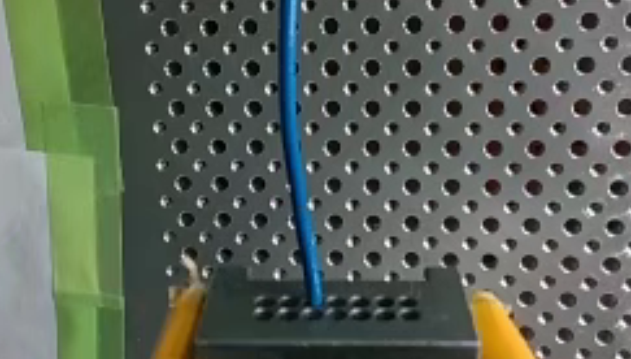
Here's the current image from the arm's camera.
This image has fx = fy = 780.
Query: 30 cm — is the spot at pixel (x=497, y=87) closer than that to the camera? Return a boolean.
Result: false
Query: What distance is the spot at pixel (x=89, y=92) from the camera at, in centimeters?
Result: 41 cm
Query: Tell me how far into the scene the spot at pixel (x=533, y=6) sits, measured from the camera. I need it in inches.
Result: 14 in
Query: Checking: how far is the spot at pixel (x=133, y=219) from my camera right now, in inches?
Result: 17 in
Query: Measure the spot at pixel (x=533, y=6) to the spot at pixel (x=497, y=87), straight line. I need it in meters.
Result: 0.04 m
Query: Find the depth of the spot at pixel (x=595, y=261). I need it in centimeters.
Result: 39 cm
